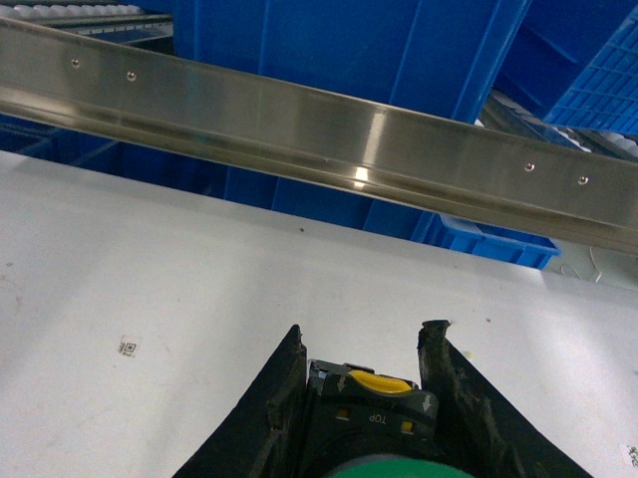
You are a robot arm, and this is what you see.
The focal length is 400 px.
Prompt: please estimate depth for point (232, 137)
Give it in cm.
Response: 42.2 cm

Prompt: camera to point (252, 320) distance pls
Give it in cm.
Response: 39.2 cm

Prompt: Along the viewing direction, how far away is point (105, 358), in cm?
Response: 33.7 cm

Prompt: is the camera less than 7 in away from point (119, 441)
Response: No

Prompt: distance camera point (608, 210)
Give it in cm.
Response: 42.8 cm

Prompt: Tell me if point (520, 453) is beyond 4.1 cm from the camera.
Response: Yes

